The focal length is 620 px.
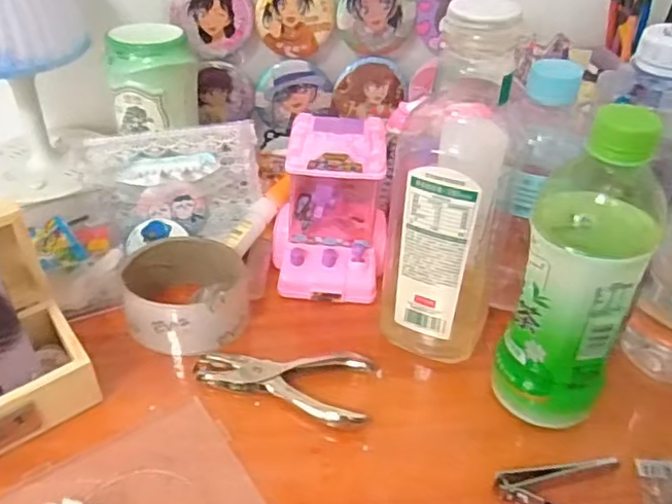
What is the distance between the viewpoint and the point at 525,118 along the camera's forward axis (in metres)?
0.43

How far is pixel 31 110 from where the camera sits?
1.632ft

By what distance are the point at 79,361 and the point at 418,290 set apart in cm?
22.9

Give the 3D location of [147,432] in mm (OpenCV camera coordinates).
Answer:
(-124, 118, 406)

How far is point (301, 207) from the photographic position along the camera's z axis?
0.53m

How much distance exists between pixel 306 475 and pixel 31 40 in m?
0.36

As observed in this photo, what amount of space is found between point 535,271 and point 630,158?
0.08 m

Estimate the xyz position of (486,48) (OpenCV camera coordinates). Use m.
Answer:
(0.083, -0.113, 0.346)

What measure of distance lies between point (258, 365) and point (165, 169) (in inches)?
7.36

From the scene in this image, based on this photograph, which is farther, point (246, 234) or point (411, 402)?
point (246, 234)

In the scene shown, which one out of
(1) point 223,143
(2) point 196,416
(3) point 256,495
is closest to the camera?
(3) point 256,495

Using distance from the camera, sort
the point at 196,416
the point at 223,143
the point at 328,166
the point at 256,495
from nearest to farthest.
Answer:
the point at 256,495 < the point at 196,416 < the point at 328,166 < the point at 223,143

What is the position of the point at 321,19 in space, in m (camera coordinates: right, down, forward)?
(-0.014, -0.210, 0.549)

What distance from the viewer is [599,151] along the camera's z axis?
321 millimetres

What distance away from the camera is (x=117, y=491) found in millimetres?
375

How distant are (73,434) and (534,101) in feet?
1.23

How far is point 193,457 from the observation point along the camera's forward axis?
39.6 cm

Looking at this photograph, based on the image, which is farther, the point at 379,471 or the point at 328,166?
the point at 328,166

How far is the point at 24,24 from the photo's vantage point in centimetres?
42.3

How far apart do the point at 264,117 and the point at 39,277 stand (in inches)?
10.29

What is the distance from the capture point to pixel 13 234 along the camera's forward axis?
0.41 m

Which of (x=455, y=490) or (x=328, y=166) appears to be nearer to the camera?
(x=455, y=490)

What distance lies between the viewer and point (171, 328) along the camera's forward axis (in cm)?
44.0
